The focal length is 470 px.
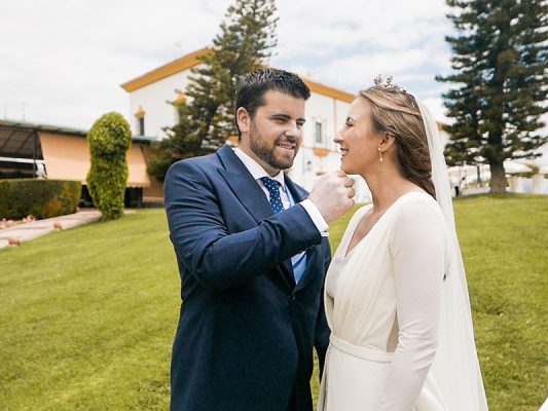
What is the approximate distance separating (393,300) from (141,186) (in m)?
22.7

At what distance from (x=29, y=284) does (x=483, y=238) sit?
7.35 m

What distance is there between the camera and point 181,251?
1561 millimetres

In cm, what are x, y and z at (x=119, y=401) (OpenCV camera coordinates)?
(-122, 155, 371)

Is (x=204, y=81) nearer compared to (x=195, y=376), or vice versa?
(x=195, y=376)

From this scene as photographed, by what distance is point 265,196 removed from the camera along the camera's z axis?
1.85m

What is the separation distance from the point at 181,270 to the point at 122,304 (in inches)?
178

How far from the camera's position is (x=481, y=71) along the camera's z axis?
19.4 metres

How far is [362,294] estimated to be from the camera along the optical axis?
1747 millimetres

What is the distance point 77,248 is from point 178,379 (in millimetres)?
9716

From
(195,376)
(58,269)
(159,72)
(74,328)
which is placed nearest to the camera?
(195,376)

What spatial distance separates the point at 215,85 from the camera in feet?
73.5

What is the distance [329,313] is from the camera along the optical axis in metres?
1.95

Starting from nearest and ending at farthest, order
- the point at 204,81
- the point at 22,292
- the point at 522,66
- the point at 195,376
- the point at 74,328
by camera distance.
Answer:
the point at 195,376, the point at 74,328, the point at 22,292, the point at 522,66, the point at 204,81

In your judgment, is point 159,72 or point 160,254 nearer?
point 160,254

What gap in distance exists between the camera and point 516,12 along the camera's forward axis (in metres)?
18.3

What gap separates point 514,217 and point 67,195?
14.8 metres

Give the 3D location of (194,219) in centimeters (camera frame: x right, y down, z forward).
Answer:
(-27, 5, 158)

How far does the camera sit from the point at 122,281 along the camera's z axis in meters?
7.13

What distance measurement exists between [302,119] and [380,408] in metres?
1.15

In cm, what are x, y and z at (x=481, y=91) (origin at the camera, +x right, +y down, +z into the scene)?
(821, -450, 1876)

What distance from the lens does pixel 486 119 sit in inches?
745
